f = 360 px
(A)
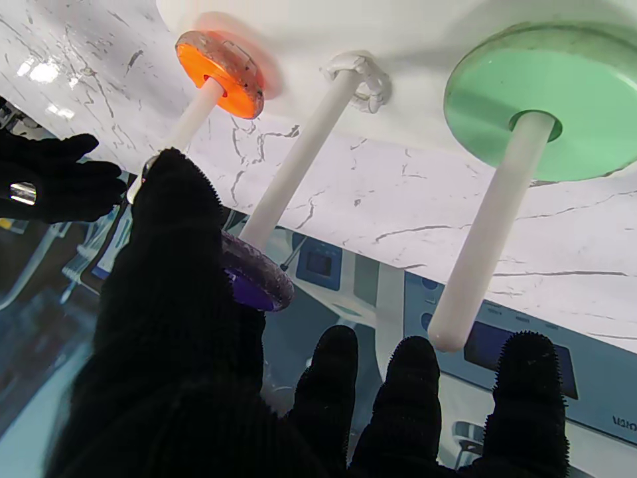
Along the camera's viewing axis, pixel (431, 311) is 53.7 cm out.
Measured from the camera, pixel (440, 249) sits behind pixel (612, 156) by 17.9 cm.
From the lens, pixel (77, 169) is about 31.4 cm away.
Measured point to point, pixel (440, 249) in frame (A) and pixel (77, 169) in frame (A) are 31.8 cm apart.
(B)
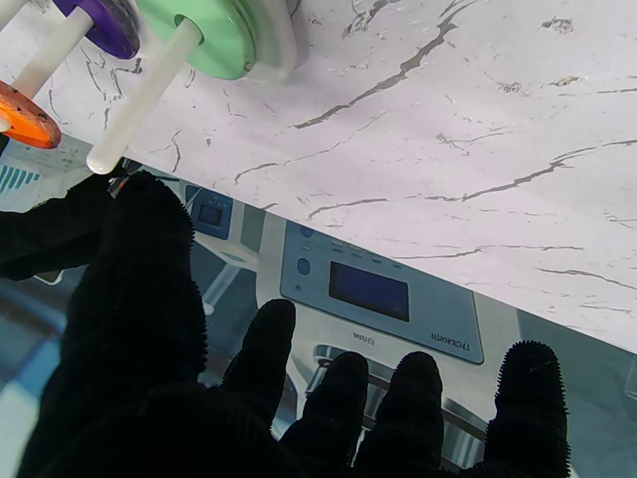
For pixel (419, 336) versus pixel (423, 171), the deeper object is pixel (419, 336).
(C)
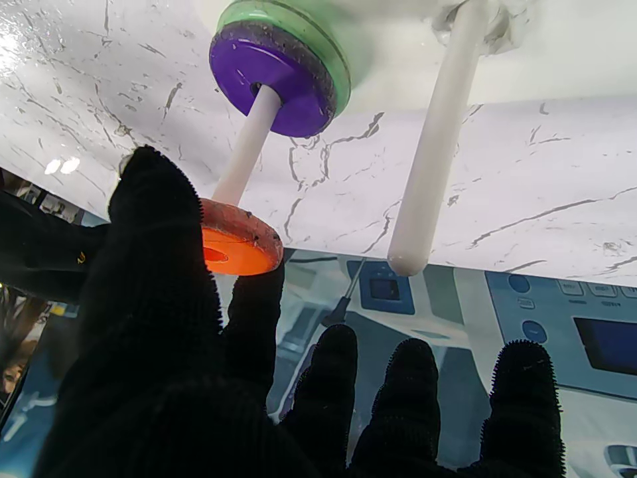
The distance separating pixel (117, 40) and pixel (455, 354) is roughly 48.0 cm.
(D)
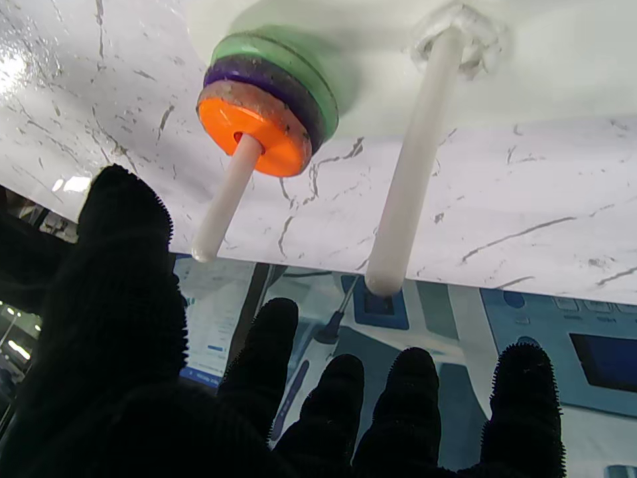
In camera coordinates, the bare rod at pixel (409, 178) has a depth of 10.0 cm.
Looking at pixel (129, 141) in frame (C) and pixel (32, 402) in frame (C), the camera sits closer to pixel (129, 141) in frame (C).
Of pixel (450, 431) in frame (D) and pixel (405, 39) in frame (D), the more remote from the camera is pixel (450, 431) in frame (D).
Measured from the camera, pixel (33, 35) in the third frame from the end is 29.6 cm away.
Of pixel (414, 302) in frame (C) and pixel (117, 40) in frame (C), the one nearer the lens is pixel (117, 40) in frame (C).
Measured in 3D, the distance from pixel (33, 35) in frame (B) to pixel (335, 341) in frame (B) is 47.8 cm.
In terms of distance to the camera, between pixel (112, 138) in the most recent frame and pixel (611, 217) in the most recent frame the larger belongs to pixel (112, 138) in the most recent frame.
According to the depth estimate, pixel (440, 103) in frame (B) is 16.7 cm from the camera.
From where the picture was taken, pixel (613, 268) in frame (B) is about 21.5 cm away.
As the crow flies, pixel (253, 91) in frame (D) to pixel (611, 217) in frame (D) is 18.7 cm.
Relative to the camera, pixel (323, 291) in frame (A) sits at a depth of 60.5 cm.
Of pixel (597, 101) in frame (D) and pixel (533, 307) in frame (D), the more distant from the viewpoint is pixel (533, 307) in frame (D).
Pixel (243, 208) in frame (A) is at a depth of 48.5 cm.
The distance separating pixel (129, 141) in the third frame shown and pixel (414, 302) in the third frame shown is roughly 42.7 cm.
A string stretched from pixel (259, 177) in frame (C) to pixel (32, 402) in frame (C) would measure 96.5 cm.
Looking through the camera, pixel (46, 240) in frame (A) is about 95.6 cm away.
